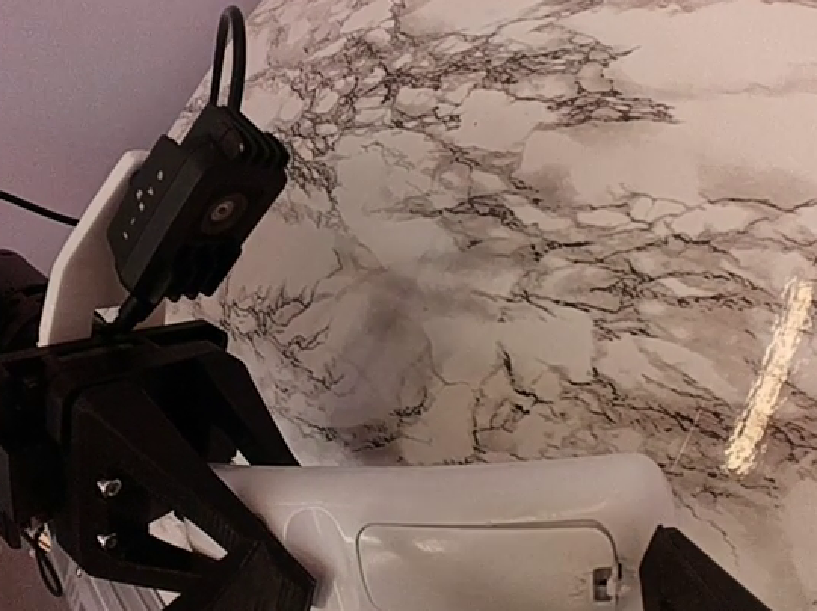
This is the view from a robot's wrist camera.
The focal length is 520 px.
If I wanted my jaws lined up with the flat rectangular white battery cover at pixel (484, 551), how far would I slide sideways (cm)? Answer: 0.6 cm to the right.
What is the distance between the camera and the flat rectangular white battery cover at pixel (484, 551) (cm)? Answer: 10.7 cm.
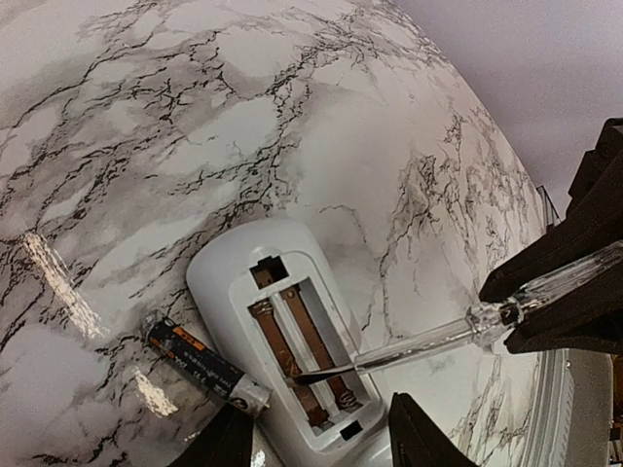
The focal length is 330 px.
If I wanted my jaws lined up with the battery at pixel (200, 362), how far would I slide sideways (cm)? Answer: 3.2 cm to the left.
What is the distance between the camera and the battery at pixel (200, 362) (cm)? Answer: 8.0 cm.
